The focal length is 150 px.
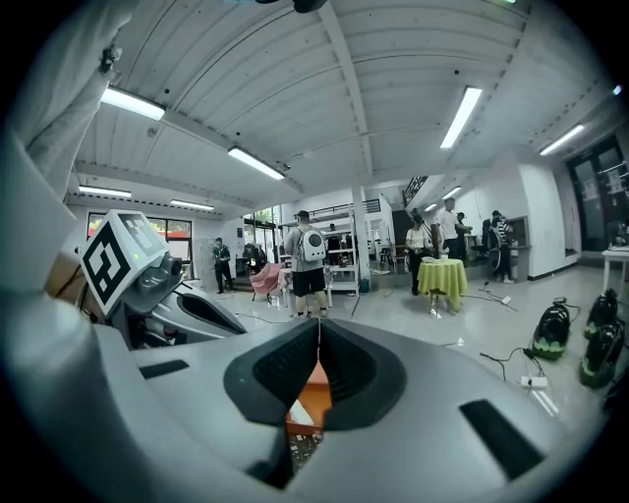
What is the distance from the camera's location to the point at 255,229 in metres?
4.860

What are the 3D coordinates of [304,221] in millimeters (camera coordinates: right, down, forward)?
(-222, -385, 2224)

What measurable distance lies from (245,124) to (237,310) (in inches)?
129.81

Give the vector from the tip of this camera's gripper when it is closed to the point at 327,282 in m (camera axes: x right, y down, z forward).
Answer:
(0.167, 0.583, 2.477)

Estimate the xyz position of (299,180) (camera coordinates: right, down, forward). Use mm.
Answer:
(-509, -1736, 3648)

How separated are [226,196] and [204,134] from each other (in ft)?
8.713

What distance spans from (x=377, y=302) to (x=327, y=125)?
3110 millimetres

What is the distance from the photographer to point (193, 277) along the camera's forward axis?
4487 mm

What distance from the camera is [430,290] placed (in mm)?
1726

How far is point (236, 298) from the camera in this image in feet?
11.461

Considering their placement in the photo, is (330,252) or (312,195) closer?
(330,252)

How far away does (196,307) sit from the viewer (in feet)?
0.455

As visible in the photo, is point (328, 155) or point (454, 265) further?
point (328, 155)

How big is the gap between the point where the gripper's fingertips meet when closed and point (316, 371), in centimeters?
39.7

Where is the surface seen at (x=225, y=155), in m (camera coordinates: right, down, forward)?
(-1.694, -1.657, 2.180)

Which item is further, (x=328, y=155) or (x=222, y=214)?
(x=222, y=214)

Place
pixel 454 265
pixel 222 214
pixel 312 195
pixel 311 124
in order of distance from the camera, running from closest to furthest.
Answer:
pixel 454 265 → pixel 311 124 → pixel 312 195 → pixel 222 214

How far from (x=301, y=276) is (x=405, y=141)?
3.034 metres

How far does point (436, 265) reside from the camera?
164.2 cm

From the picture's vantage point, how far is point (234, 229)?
5.041 m

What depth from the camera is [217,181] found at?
2.965 meters

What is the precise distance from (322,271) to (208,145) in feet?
9.230

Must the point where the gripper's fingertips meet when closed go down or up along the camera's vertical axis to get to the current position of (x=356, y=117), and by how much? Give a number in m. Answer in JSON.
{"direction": "up", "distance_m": 1.920}

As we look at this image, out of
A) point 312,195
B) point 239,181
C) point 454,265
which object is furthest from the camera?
point 312,195

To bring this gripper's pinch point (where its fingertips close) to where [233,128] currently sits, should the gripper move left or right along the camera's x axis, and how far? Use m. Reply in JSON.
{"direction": "left", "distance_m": 1.221}

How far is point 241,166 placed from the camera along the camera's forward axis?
8.625 ft

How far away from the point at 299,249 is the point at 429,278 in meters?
1.868
